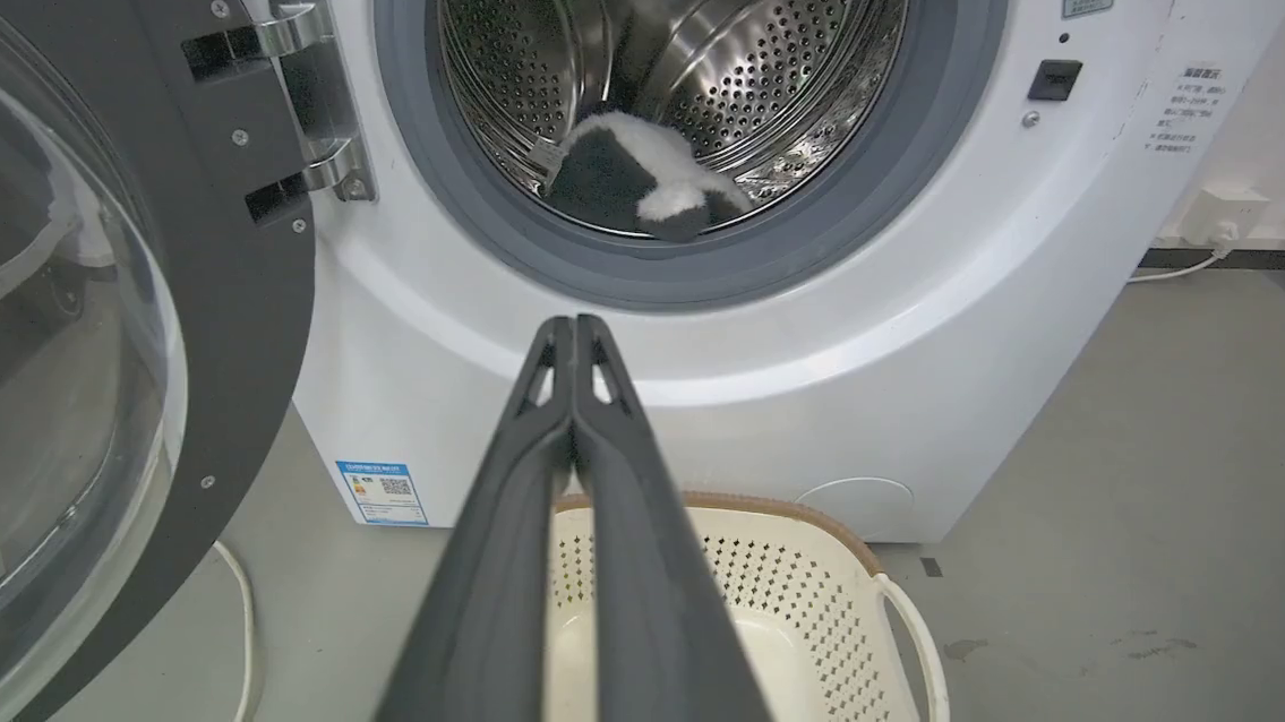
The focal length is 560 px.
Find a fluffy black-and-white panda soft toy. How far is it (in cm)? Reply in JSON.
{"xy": [633, 186], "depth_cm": 50.6}
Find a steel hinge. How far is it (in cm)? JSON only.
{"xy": [297, 44], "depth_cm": 30.1}
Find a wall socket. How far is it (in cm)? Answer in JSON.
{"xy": [1202, 225], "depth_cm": 92.9}
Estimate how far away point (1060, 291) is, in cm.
37.1
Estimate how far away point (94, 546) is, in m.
0.240
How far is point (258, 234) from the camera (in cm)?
30.9
